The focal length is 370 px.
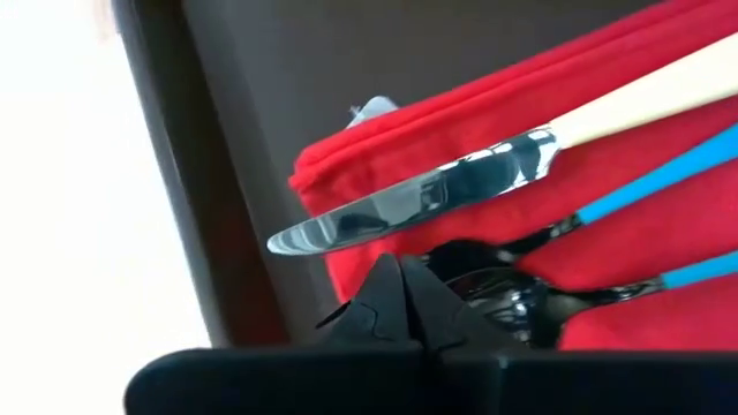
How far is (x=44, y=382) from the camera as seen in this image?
0.20 meters

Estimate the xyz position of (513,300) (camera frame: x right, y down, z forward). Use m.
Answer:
(0.046, 0.029, 0.120)

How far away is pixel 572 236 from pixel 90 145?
0.731ft

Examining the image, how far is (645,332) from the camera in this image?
113 millimetres

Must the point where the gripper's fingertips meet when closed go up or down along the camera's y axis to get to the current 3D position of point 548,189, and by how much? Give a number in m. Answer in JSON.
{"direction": "up", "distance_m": 0.026}

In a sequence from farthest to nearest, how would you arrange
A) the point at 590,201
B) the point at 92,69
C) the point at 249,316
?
the point at 92,69 → the point at 249,316 → the point at 590,201

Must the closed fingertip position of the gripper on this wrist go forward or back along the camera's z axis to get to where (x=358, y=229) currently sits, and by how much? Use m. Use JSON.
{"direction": "forward", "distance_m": 0.021}

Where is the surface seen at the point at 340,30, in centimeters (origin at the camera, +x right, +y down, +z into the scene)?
(-1.3, -7.3, 15.1)

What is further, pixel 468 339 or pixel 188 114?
pixel 188 114

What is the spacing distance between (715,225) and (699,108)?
3.5 centimetres

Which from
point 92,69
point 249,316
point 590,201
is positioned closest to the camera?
point 590,201

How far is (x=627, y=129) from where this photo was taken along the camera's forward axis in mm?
113

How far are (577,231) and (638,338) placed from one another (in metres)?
0.04

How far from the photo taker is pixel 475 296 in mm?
122

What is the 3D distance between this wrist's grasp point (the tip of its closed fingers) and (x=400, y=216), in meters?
0.03

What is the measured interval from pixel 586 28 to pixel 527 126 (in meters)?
0.04

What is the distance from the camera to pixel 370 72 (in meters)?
0.15

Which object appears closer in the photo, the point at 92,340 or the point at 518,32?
the point at 518,32

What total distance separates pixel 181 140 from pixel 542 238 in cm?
14.9

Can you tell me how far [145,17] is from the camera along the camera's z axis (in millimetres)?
169

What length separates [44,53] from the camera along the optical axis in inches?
7.72

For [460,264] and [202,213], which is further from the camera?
[202,213]

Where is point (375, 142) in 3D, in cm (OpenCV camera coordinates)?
(0.1, -2.3, 12.9)

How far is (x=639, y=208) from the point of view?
0.378ft

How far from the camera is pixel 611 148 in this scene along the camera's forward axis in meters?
0.12

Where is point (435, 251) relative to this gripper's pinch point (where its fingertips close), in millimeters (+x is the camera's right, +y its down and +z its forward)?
(12, -5, 19)

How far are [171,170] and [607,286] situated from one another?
168 millimetres
